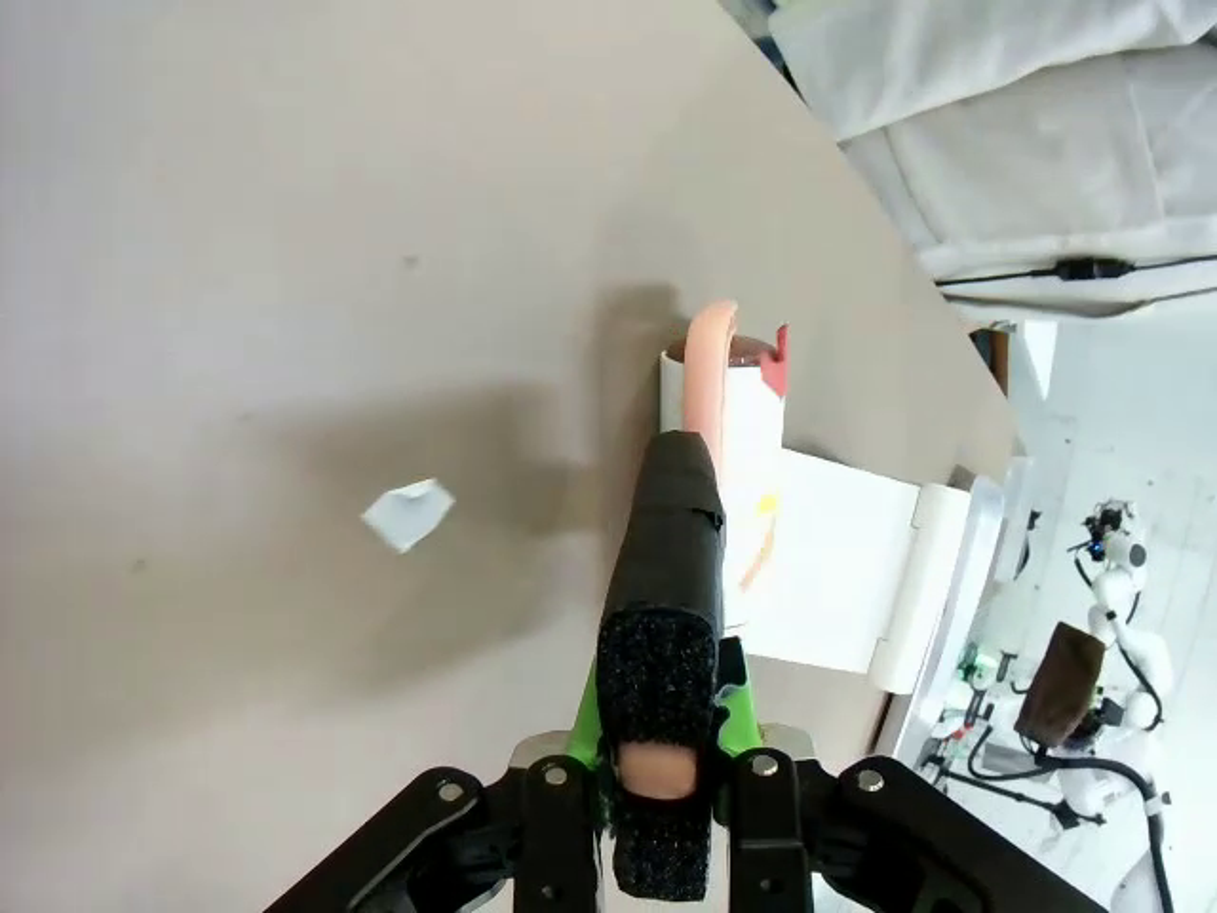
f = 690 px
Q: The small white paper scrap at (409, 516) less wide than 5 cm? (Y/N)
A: Y.
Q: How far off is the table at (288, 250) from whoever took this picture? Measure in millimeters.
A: About 139 mm.
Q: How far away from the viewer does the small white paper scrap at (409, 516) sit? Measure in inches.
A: About 7.2 in.
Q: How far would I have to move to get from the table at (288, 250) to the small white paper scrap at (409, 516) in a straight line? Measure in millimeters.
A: About 78 mm.
